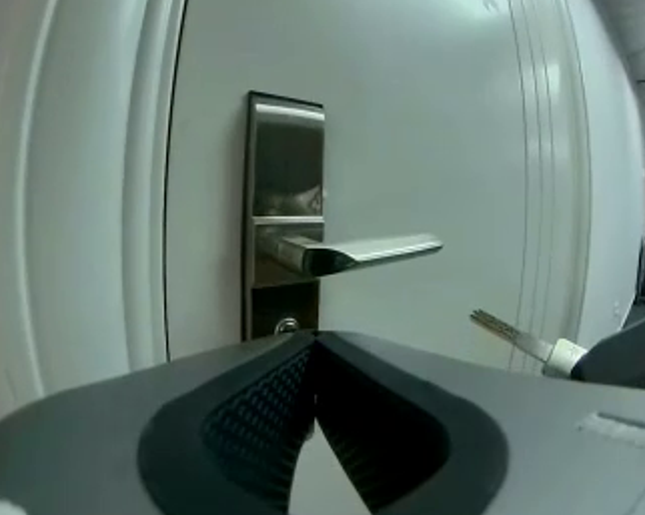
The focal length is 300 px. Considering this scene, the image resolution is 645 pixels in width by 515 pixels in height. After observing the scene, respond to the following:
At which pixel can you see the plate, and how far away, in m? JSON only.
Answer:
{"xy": [283, 151], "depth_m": 0.226}

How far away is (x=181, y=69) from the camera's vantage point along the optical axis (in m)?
0.179

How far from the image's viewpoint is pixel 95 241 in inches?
6.58

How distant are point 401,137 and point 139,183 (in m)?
0.254

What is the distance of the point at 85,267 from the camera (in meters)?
0.166

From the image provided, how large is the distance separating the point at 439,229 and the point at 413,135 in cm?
11.9

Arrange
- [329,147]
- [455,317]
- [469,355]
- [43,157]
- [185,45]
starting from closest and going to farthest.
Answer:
[43,157]
[185,45]
[329,147]
[455,317]
[469,355]

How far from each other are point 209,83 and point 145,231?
4.68 inches

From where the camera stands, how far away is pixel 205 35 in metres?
0.180

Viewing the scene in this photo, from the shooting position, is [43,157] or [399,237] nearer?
[43,157]

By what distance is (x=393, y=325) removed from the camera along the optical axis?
34.0 cm

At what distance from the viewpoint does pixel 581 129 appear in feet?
2.069

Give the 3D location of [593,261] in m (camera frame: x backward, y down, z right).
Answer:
(-0.738, 0.051, 0.798)

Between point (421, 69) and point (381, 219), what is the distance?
18.9cm

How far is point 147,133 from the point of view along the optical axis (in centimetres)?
17.5

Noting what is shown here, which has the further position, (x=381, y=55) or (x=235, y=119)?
(x=381, y=55)

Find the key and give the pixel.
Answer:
[511, 333]

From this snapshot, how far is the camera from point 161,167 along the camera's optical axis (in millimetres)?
188

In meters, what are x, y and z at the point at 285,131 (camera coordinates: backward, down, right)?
(-0.224, -0.099, -0.030)
